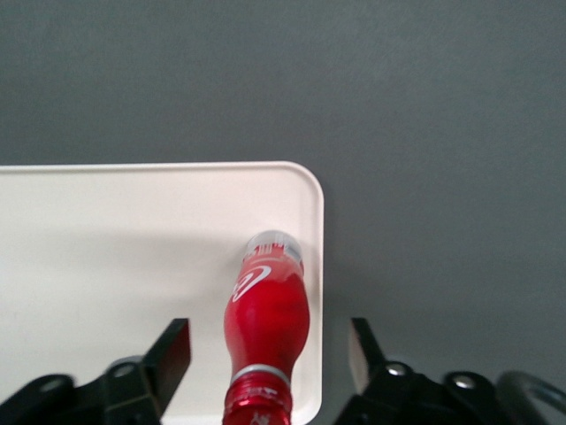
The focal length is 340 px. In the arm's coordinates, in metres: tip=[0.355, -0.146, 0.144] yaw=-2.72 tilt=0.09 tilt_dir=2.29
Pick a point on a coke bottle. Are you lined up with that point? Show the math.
Coke bottle: pixel (266, 316)
Going straight down, the gripper lands at: (268, 296)
Offset right in the picture ≈ -0.001 m
Offset up in the picture ≈ -0.004 m
Picture right, in the arm's axes = (cos(yaw), sin(yaw)) = (cos(-2.72), sin(-2.72)) = (-0.912, -0.409)
Picture up, in the arm's axes = (-sin(yaw), cos(yaw)) = (0.409, -0.912)
Move = offset right · picture right + offset up · picture up = -0.001 · (-0.912, -0.409) + (-0.004) · (0.409, -0.912) = (-0.001, 0.004) m
Goal = tip + move = (0.355, -0.146) + (-0.001, 0.004) = (0.354, -0.142) m
Length of the move = √((-0.001)² + 0.004²) = 0.004 m
Lined up (within 0.02 m)? 0.004 < 0.02, so yes
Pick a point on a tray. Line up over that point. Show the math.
Tray: pixel (115, 251)
Going straight down, the gripper lands at: (268, 296)
Offset right in the picture ≈ -0.141 m
Offset up in the picture ≈ -0.010 m (as if seen from straight overhead; perspective puts the point's pixel above the landing spot)
Picture right, in the arm's axes = (cos(yaw), sin(yaw)) = (cos(-2.72), sin(-2.72)) = (-0.912, -0.409)
Picture up, in the arm's axes = (-sin(yaw), cos(yaw)) = (0.409, -0.912)
Move = offset right · picture right + offset up · picture up = -0.141 · (-0.912, -0.409) + (-0.010) · (0.409, -0.912) = (0.125, 0.067) m
Goal = tip + move = (0.355, -0.146) + (0.125, 0.067) = (0.480, -0.079) m
Length of the move = √(0.125² + 0.067²) = 0.142 m
Lined up before the move (within 0.02 m)? 0.142 ≥ 0.02, so no
